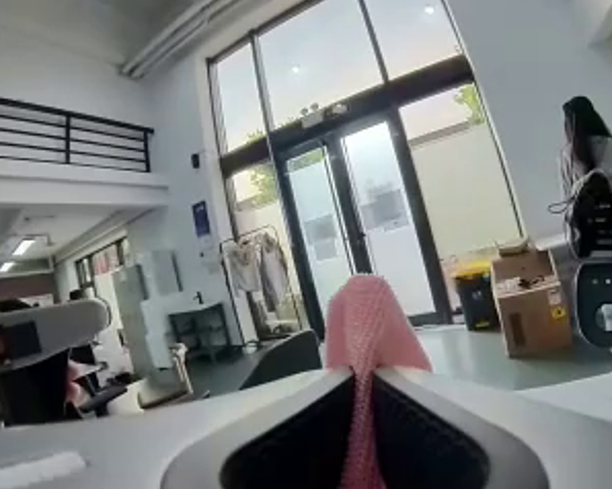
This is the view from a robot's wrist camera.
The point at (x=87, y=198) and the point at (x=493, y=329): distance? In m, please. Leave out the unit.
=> 4.67
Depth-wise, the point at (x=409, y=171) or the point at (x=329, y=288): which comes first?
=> point at (x=409, y=171)
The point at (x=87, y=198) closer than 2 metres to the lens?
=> no
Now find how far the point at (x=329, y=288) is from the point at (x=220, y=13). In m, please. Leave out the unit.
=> 3.76
